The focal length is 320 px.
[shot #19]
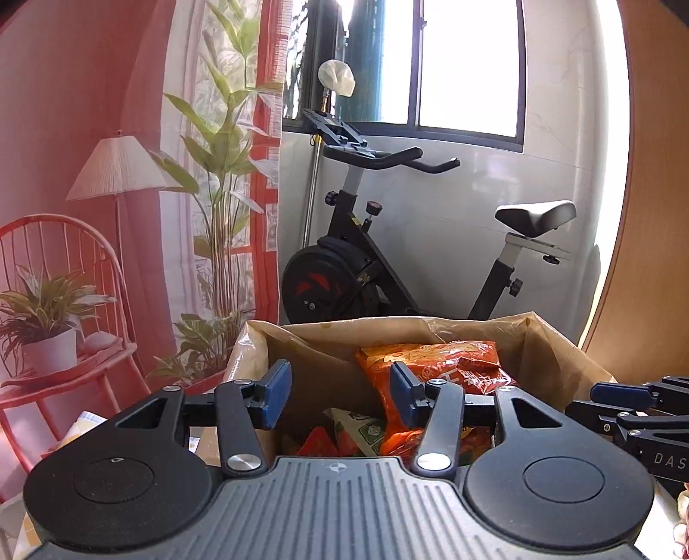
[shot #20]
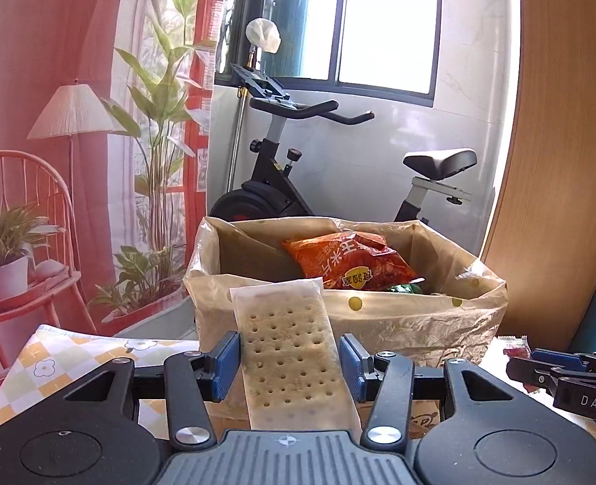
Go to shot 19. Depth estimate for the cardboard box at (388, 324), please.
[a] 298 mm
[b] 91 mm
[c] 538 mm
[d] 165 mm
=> a
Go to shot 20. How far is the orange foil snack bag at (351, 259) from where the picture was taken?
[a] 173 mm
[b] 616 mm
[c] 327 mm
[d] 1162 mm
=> c
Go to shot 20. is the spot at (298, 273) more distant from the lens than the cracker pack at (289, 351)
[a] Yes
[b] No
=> a
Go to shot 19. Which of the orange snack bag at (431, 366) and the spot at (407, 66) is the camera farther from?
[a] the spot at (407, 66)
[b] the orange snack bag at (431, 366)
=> a
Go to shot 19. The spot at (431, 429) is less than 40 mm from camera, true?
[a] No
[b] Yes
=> a
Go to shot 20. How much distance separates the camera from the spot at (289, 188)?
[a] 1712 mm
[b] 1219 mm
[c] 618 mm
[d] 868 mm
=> b
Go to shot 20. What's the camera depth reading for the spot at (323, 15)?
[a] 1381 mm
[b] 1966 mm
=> a
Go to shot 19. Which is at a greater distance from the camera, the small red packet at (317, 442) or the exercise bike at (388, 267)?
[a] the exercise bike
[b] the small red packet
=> a
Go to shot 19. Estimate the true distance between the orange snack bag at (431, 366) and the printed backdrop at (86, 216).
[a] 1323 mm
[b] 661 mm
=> b
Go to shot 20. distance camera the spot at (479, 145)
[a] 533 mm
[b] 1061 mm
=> b
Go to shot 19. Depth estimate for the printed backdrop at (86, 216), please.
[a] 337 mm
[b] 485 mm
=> b
